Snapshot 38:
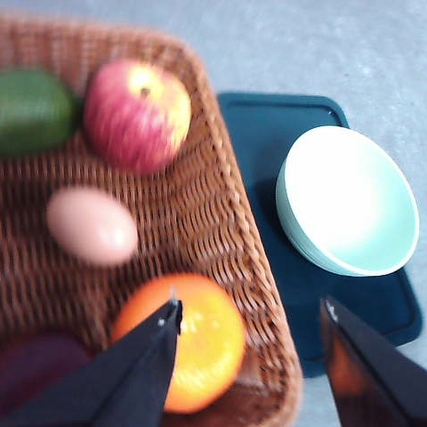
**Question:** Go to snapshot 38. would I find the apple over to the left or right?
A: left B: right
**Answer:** A

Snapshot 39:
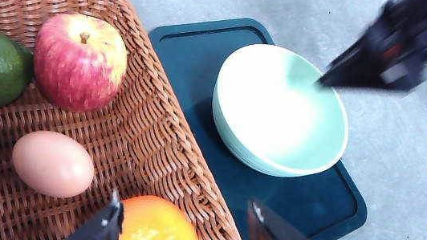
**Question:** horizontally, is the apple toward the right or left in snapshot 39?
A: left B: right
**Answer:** A

